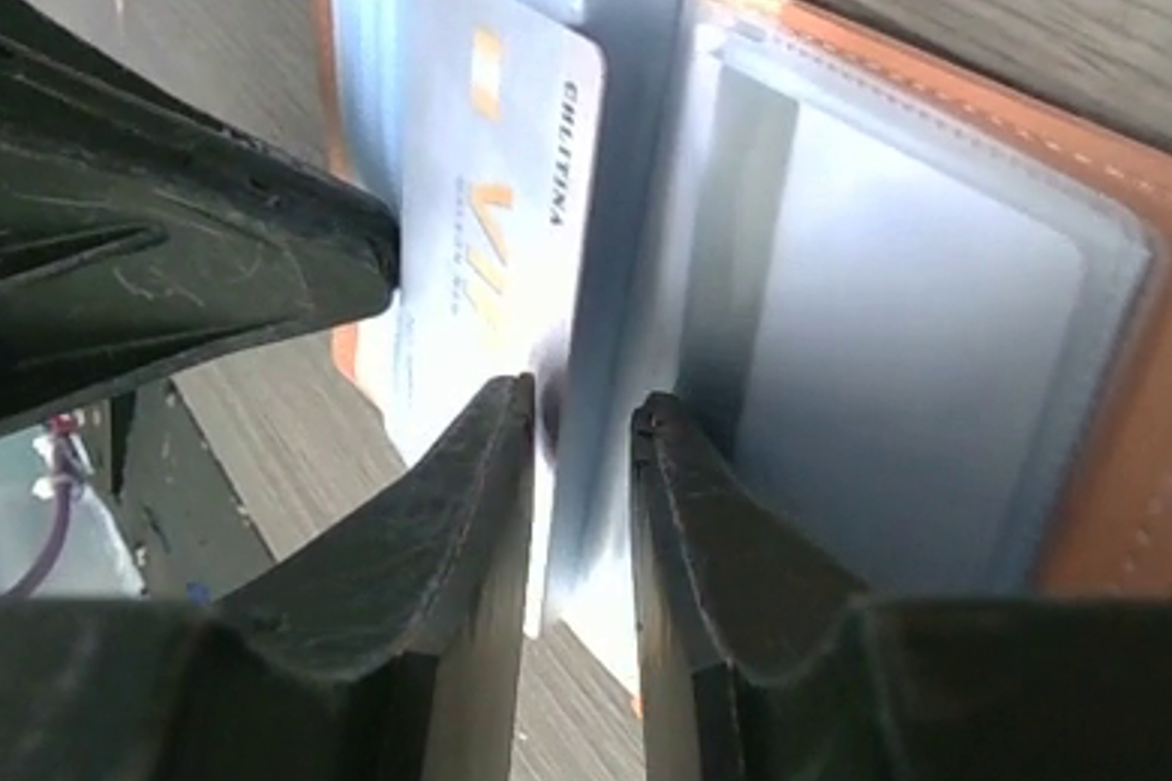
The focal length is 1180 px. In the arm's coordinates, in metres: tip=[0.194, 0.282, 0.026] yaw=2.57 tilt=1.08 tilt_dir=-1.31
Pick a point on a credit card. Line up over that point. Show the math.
Credit card: at (506, 82)
Where the gripper would land: (583, 409)
Offset right in the image ≈ -0.014 m
Offset up in the image ≈ 0.040 m
Image right, in the arm's axes = (cos(yaw), sin(yaw)) = (cos(2.57), sin(2.57)) = (-0.841, 0.541)
Image up, in the arm's axes = (-sin(yaw), cos(yaw)) = (-0.541, -0.841)
Move = offset right * image right + offset up * image up = -0.014 * (-0.841, 0.541) + 0.040 * (-0.541, -0.841) = (-0.010, -0.041) m
Goal = tip + move = (0.194, 0.282) + (-0.010, -0.041) = (0.184, 0.241) m
Distance to move = sqrt((-0.010)^2 + (-0.041)^2) = 0.042 m
Lined up before moving (within 0.02 m)? 0.042 >= 0.02, so no
